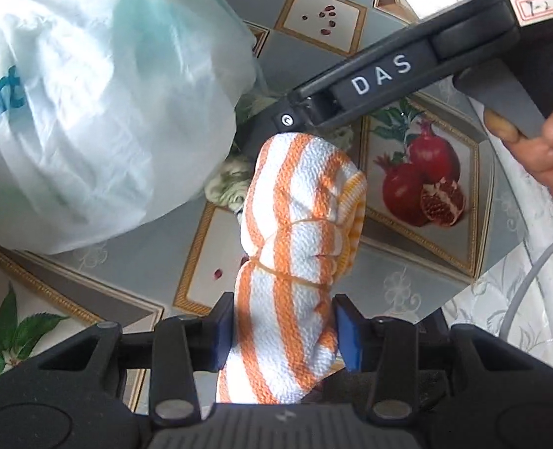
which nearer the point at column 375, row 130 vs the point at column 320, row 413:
The point at column 320, row 413
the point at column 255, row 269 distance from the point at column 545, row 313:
30.9 centimeters
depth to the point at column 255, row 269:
13.4 centimeters
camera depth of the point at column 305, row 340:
11.9 centimeters
